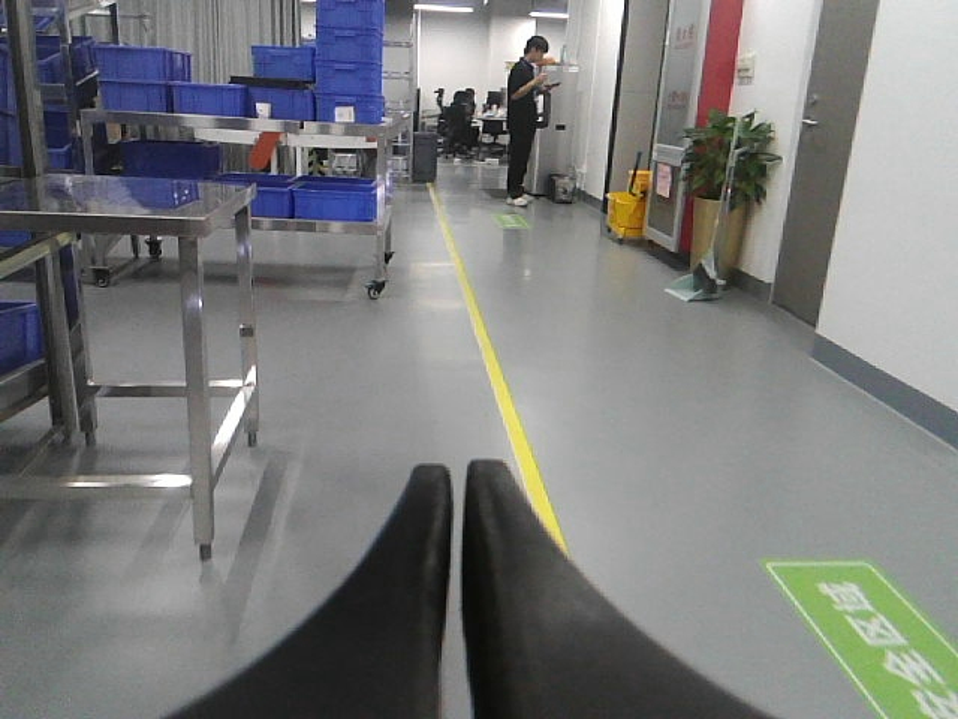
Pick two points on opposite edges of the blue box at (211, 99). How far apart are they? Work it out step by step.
Physical span: about 37.3 cm
Edges: (172, 98), (247, 100)
Apparent span = sqrt((247 - 172)^2 + (100 - 98)^2) = 75 px
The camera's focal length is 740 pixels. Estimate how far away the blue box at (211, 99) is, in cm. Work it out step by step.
Distance from the camera = focal length * physical span / apparent span = 740 * 37.3 / 75 = 368.0 cm
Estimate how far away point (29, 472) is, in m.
1.949
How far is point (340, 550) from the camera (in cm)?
172.4
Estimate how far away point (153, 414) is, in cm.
235.6
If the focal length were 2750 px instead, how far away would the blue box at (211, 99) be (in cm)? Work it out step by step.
Distance from the camera = focal length * physical span / apparent span = 2750 * 37.3 / 75 = 1367.7 cm
